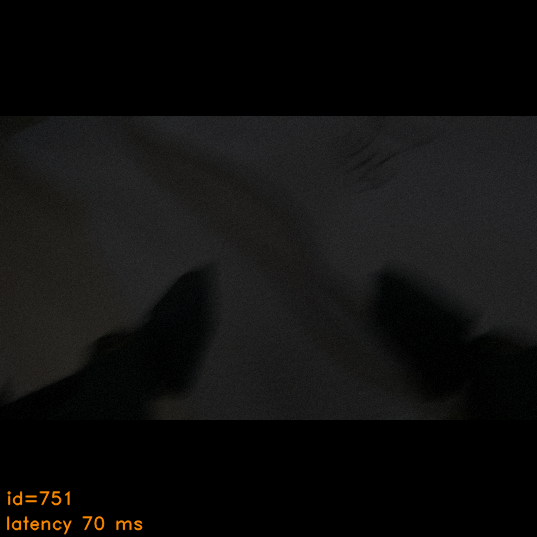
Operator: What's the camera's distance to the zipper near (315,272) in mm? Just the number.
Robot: 143
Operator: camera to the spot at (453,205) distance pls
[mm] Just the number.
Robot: 175
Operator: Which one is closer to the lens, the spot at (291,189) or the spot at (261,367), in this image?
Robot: spot at (261,367)
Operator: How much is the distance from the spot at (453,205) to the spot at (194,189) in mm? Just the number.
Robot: 165
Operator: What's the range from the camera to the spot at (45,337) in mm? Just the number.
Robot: 138
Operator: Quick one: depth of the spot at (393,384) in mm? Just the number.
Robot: 120
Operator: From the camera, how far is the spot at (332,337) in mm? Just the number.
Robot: 131
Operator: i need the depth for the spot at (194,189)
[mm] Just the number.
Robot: 176
